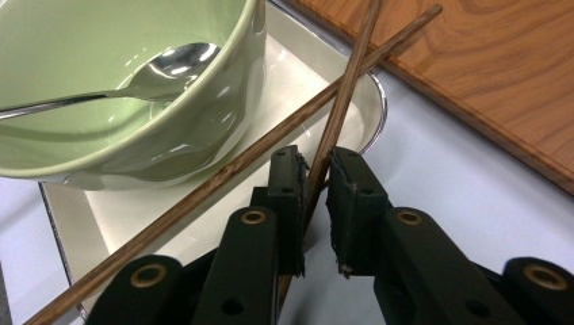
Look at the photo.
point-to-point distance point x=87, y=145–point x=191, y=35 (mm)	78
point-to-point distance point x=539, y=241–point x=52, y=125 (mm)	201
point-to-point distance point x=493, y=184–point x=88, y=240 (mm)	176
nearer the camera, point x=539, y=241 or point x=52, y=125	point x=539, y=241
